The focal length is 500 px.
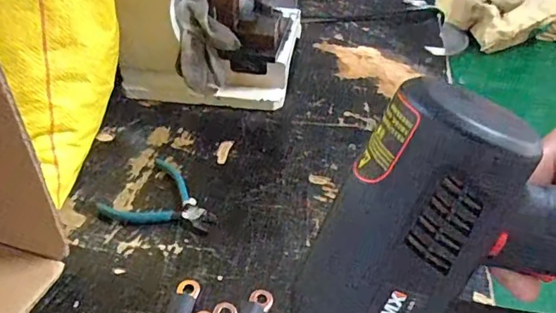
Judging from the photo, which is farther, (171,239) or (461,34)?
(461,34)

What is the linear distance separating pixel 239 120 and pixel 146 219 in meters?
0.190

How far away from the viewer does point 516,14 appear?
2274 mm

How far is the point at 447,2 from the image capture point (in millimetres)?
2593

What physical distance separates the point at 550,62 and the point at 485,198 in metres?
2.577

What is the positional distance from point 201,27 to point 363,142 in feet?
0.800

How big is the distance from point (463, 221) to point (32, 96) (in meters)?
0.418

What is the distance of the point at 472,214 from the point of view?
0.649 ft

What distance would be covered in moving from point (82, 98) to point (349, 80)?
14.27 inches

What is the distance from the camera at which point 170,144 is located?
1.967 feet

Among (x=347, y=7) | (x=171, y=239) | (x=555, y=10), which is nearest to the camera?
(x=171, y=239)

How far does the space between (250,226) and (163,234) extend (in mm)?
84

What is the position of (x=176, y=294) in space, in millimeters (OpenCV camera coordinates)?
(-87, 118, 433)

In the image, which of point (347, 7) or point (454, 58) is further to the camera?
point (454, 58)

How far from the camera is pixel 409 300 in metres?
0.213

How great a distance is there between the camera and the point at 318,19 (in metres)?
0.854

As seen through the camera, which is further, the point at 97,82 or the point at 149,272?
the point at 97,82

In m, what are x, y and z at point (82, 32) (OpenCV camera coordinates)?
(-0.191, -0.121, 0.493)

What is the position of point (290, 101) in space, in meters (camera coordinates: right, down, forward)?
(0.017, -0.072, 0.661)

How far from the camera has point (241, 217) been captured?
19.92 inches

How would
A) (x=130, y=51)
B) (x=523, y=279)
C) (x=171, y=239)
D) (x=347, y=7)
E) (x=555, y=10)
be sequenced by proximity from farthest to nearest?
(x=555, y=10) > (x=347, y=7) > (x=130, y=51) > (x=171, y=239) > (x=523, y=279)

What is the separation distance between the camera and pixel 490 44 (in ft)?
7.694

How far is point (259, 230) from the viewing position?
0.493m
